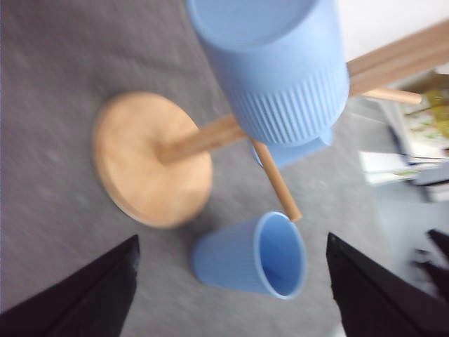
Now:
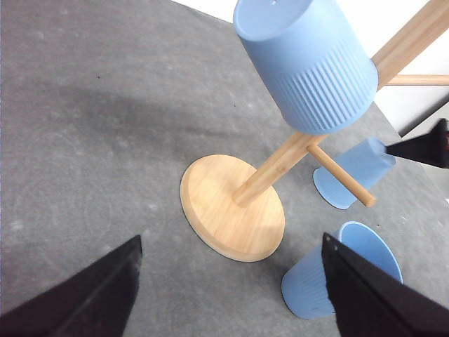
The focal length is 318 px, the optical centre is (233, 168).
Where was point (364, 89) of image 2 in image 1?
[331, 110]
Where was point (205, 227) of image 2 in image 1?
[118, 188]
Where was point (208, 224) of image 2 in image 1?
[121, 185]
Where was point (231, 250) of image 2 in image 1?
[144, 216]
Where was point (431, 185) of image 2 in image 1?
[355, 150]
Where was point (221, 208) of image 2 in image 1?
[141, 167]
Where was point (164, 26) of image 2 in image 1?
out of view
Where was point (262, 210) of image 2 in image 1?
[189, 171]
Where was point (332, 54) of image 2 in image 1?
[311, 79]
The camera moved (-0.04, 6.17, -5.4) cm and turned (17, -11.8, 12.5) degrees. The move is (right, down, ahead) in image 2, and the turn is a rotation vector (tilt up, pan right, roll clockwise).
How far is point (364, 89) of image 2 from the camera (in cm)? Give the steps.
Same point in image 1: (331, 110)
Lens distortion: small
Corrected for the turn = (331, 110) rotated by (-17, 11.8, -12.5) degrees = (400, 175)
Disparity in y = 175 - 89 = 86 px
Pixels from centre = 175 - 168 = 7 px
Depth = (focal length × move down - pixels from centre × move ahead) / disparity = (318 × 6.17 - 7 × (-5.4)) / 86 = (1962.06 - (-37.8)) / 86 = 1999.86 / 86 = 23.3 cm
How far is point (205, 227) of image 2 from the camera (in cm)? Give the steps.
Same point in image 1: (118, 188)
Lens distortion: small
Corrected for the turn = (118, 188) rotated by (-17, 11.8, -12.5) degrees = (200, 302)
Disparity in y = 302 - 227 = 75 px
Pixels from centre = 302 - 168 = 134 px
Depth = (focal length × move down - pixels from centre × move ahead) / disparity = (318 × 6.17 - 134 × (-5.4)) / 75 = (1962.06 - (-723.6)) / 75 = 2685.66 / 75 = 35.8 cm
